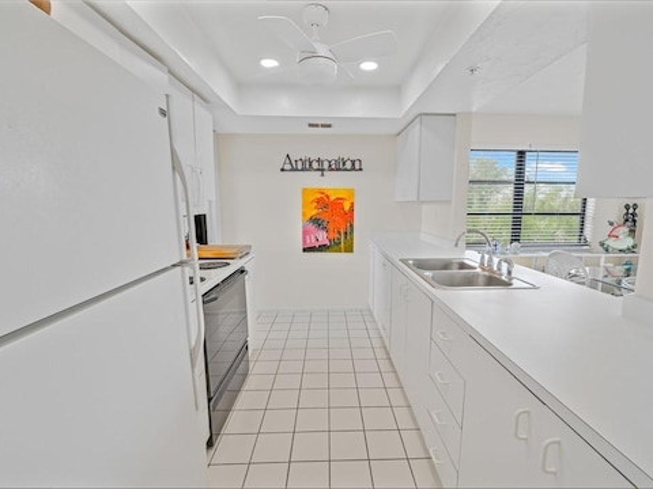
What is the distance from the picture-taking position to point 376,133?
3900mm

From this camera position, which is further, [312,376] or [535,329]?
[312,376]

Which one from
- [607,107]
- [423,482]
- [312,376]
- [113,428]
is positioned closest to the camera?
[113,428]

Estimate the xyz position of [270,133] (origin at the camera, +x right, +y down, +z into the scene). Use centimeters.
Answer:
(-67, -134, 396)

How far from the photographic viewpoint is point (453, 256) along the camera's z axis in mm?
2681

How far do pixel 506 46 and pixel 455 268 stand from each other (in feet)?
4.90

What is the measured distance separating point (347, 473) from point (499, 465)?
3.20ft

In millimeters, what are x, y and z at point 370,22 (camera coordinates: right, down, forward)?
(287, -1409, 2048)

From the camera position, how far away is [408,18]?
1981mm

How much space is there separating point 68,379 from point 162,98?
82 centimetres

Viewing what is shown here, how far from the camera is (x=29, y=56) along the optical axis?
0.58 meters

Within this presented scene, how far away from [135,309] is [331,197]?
3.34m

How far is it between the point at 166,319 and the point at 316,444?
1.34m

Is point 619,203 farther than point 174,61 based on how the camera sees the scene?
Yes

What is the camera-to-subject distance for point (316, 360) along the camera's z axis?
294 cm

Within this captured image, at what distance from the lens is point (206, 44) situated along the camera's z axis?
2.34 metres

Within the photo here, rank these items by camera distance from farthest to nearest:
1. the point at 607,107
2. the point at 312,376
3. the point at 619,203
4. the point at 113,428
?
the point at 619,203 > the point at 312,376 > the point at 607,107 > the point at 113,428

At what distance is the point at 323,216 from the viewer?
13.5 feet

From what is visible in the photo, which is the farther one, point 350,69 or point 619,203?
point 619,203

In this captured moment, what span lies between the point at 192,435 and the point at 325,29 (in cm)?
238

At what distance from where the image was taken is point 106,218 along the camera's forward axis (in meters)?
0.76

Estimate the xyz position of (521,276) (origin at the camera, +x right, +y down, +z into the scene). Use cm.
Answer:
(122, 20, 197)

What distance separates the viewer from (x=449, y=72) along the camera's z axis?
2065 millimetres
